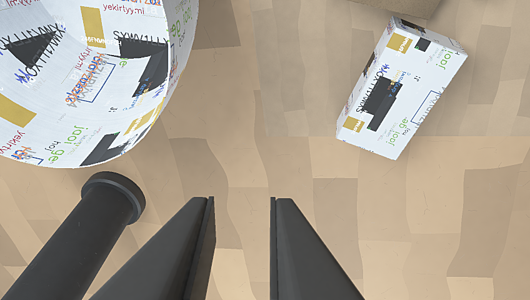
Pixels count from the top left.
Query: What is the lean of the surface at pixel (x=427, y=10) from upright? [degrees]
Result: 58
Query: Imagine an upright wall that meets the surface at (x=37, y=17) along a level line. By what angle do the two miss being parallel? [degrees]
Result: 21
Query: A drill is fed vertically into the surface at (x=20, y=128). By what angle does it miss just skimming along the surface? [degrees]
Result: 5
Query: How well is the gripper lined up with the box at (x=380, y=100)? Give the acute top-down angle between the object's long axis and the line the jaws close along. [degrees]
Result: 72
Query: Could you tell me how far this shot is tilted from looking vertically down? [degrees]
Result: 36
